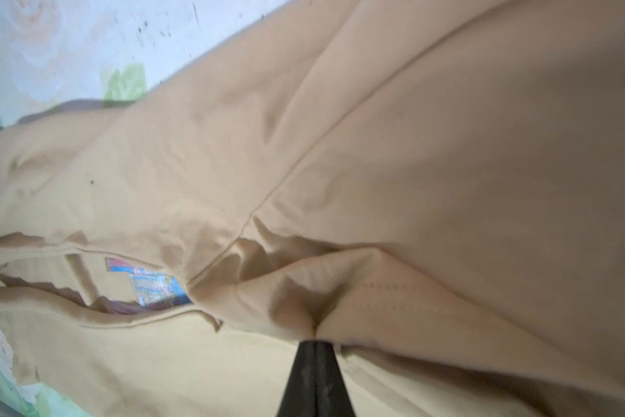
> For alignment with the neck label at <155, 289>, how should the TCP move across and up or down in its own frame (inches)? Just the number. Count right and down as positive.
-3.7, 1.0
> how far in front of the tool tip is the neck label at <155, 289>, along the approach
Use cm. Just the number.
5.5
